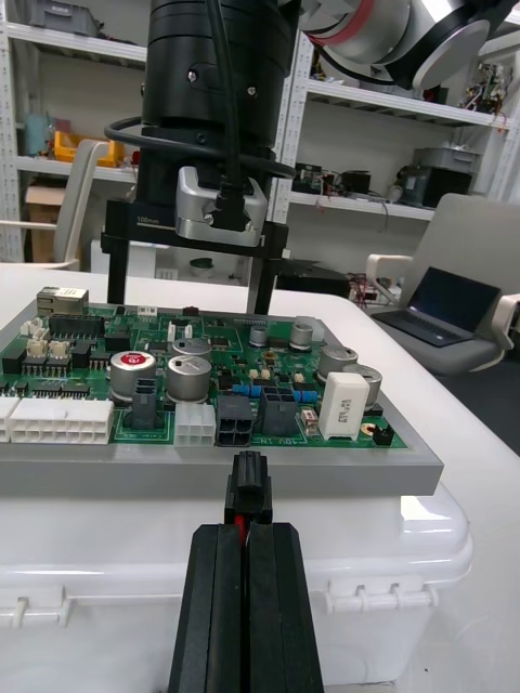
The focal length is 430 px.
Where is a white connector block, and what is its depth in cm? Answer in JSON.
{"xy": [70, 422], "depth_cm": 14.5}
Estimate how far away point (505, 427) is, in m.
1.929
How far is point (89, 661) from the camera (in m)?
0.185
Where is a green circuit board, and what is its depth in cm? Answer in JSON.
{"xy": [232, 354], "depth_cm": 23.5}
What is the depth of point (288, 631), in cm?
8.0
